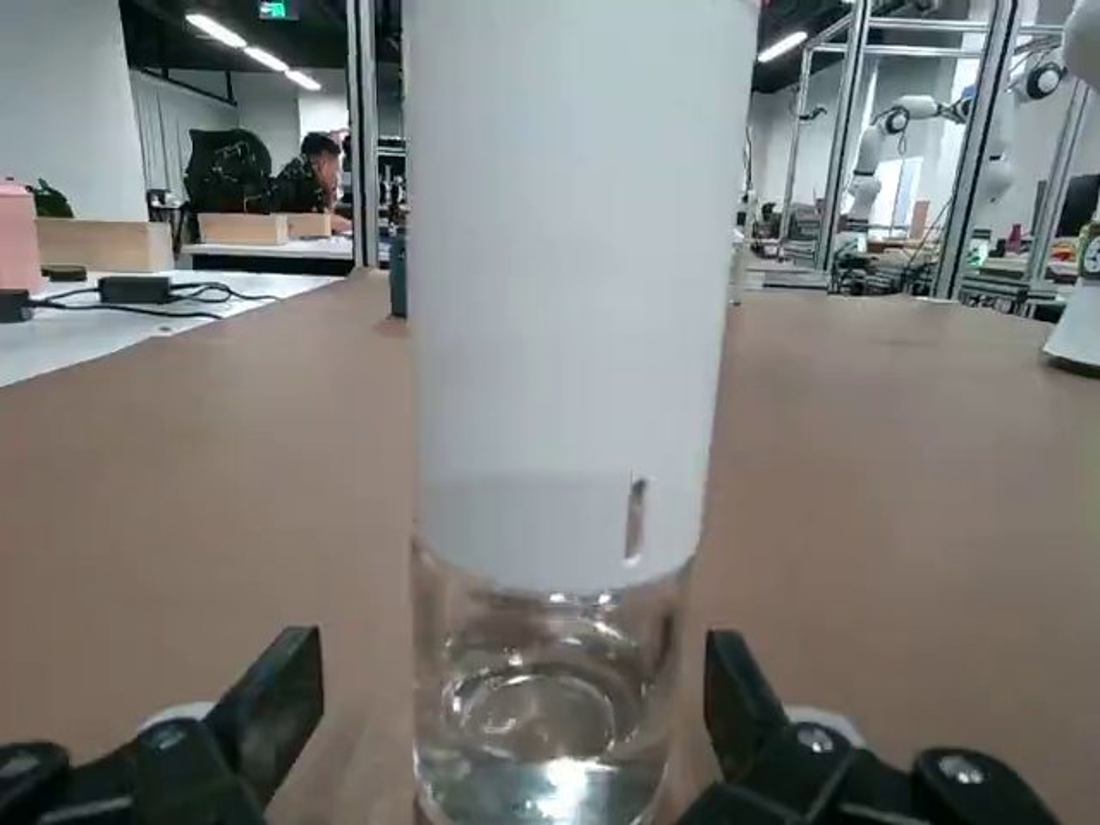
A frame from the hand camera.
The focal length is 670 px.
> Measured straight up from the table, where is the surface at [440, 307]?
4.6 inches.
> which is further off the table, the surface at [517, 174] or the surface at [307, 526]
The surface at [517, 174].
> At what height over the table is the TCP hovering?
1.4 inches.
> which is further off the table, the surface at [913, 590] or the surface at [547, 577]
The surface at [547, 577].
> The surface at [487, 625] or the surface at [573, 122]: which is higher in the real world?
The surface at [573, 122].
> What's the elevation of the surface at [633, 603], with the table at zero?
2.5 inches.
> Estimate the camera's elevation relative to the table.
5.2 inches.
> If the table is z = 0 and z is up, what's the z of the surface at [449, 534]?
2.9 inches.
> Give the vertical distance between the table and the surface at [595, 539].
3.1 inches.
